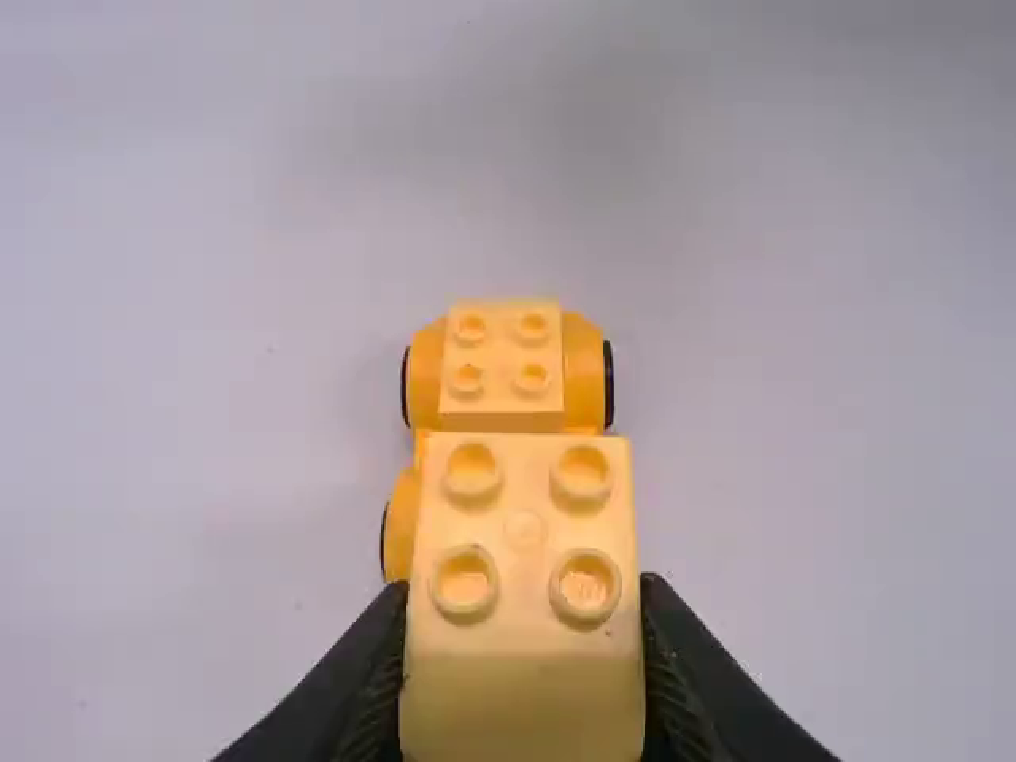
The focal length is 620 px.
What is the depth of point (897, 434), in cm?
19.2
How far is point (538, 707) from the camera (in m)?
0.081
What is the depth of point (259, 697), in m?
0.159
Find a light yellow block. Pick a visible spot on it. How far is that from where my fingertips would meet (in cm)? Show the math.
Where the fingertips would meet: at (524, 611), depth ≈ 9.5 cm
Light yellow block: at (524, 631), depth ≈ 8.2 cm
Forward = object depth - fingertip depth = 8.2 - 9.5 = -1.3 cm
Right of the fingertips ≈ 0.0 cm
Down from the fingertips ≈ -0.2 cm
Distance = sqrt(forward^2 + right^2 + down^2) = sqrt((-1.3)^2 + 0.0^2 + (-0.2)^2) = 1.3 cm
